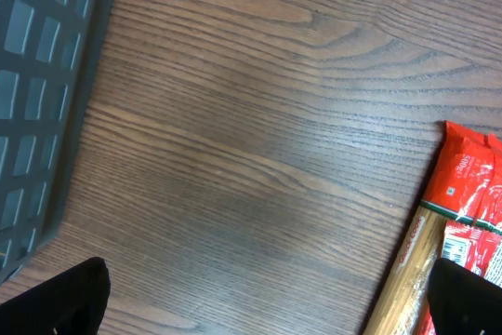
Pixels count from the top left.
Give the horizontal offset in the image from the fingertips to the pasta packet at (473, 251).
=> right 0.146 meters
How far forward until the jaws are level with the pasta packet at (473, 251)?
=> 0.091 meters
